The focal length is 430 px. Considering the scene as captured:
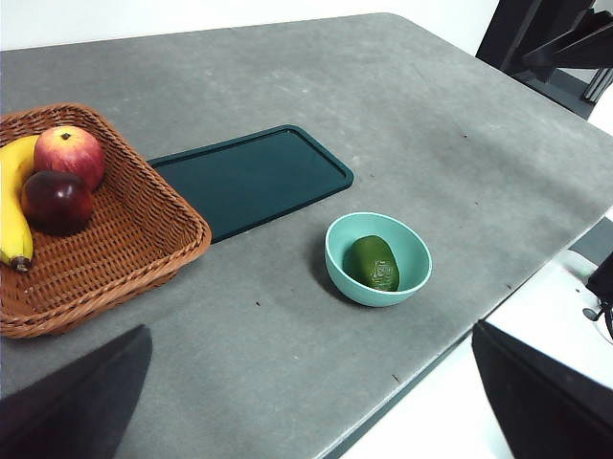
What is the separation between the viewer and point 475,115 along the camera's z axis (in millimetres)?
885

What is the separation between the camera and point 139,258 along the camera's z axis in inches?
18.02

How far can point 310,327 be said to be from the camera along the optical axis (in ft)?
1.49

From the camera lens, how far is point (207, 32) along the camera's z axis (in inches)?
35.68

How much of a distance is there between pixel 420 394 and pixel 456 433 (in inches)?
1.78

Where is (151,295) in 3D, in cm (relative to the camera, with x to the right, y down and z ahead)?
(-16.3, 6.7, 44.0)

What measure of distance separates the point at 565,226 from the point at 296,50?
62.9 centimetres

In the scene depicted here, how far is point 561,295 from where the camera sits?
1.842 ft

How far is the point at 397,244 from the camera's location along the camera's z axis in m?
0.52

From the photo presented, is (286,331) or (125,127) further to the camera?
(125,127)

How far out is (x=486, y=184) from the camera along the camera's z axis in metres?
0.71

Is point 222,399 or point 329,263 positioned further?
point 329,263

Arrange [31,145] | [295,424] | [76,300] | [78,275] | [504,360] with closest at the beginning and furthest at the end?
[504,360] < [76,300] < [295,424] < [78,275] < [31,145]

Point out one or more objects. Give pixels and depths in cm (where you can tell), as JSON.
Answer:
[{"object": "avocado", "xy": [373, 263], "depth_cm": 47.5}, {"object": "teal bowl", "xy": [342, 265]}, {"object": "wicker basket", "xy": [145, 240], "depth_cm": 47.5}, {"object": "dark green tray", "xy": [254, 176], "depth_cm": 60.4}]

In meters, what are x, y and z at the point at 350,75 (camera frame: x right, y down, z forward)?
(0.075, -0.322, 0.904)

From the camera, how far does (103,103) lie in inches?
25.87

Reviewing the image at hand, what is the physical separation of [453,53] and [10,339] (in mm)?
1106

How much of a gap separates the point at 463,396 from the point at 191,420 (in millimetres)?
262
